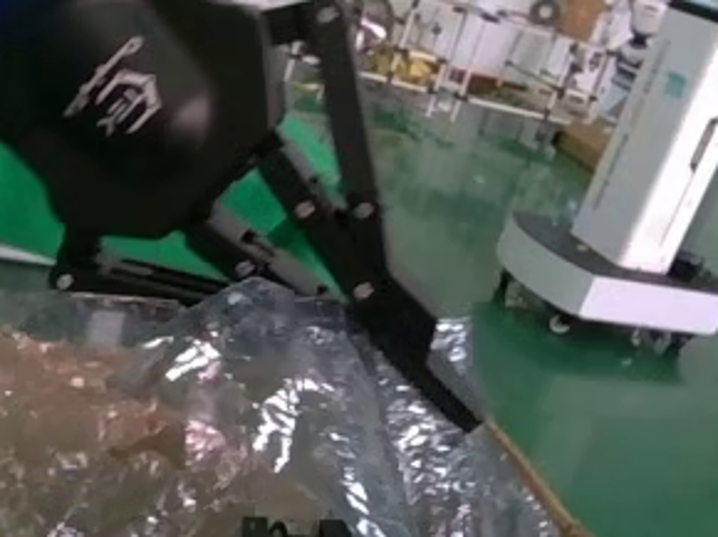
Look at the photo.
1. camera to the spot at pixel (642,209) distance pls
Answer in feet. Reply in plain English.
It's about 10.2 ft away.
2. What's the camera's distance to the spot at pixel (226,100)? Answer in feet. Reply in plain English.
I'd estimate 0.8 ft.
3. Which one is closer up, the spot at pixel (684,530) or the spot at pixel (682,206)? Reply in plain English.
The spot at pixel (684,530) is closer.
